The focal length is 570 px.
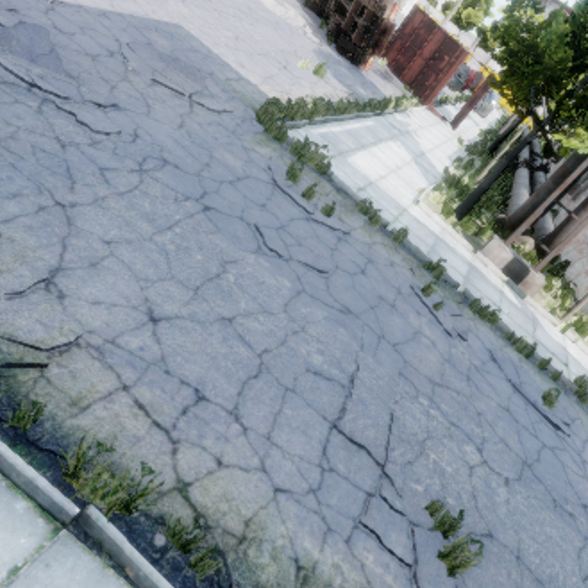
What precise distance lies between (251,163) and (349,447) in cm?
563

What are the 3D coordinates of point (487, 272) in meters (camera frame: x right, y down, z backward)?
(4.74, -0.52, -13.62)

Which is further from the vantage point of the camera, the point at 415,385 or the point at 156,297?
the point at 415,385

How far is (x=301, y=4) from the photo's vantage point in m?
27.6

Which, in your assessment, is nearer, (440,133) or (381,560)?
(381,560)

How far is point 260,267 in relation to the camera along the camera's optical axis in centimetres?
745

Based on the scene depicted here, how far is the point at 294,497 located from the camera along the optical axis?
193 inches

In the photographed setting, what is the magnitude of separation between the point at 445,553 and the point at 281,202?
233 inches

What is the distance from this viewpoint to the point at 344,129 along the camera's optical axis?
15296 mm

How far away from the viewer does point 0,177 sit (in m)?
5.83

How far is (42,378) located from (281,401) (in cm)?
224

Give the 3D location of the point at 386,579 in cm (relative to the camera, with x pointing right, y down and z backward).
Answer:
(81, 248, -480)

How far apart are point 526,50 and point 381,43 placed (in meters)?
11.7

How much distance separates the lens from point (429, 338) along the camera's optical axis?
8.90m

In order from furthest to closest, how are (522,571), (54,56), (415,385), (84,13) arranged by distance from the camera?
(84,13)
(54,56)
(415,385)
(522,571)

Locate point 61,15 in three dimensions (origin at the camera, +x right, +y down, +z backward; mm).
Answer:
(-3630, -4401, -9629)

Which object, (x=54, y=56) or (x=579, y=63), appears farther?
(x=579, y=63)

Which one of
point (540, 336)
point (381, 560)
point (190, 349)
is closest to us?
point (381, 560)

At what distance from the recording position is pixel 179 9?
553 inches

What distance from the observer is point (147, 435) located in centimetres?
454

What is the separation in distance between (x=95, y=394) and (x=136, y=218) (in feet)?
8.68

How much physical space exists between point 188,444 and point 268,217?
4666mm

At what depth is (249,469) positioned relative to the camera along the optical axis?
4862 mm
